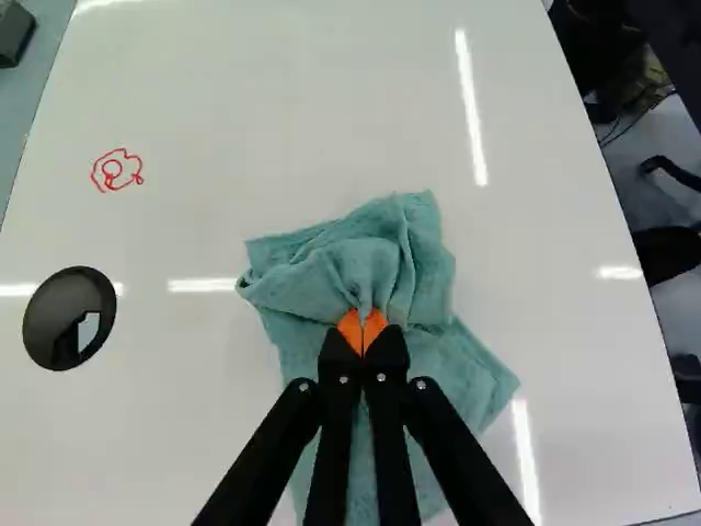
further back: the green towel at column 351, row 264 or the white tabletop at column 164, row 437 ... the white tabletop
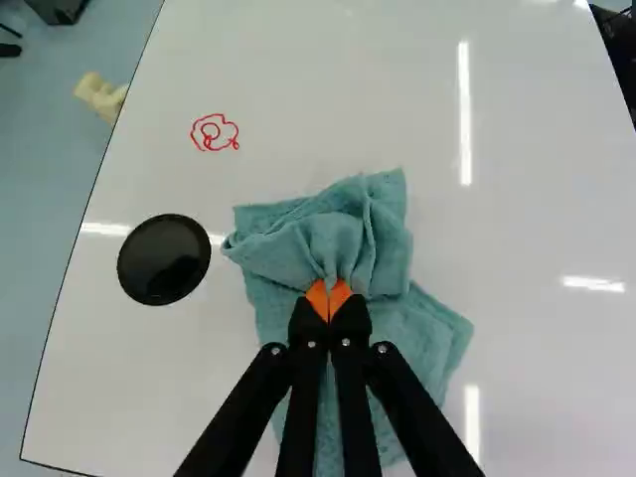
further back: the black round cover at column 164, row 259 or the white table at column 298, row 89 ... the white table
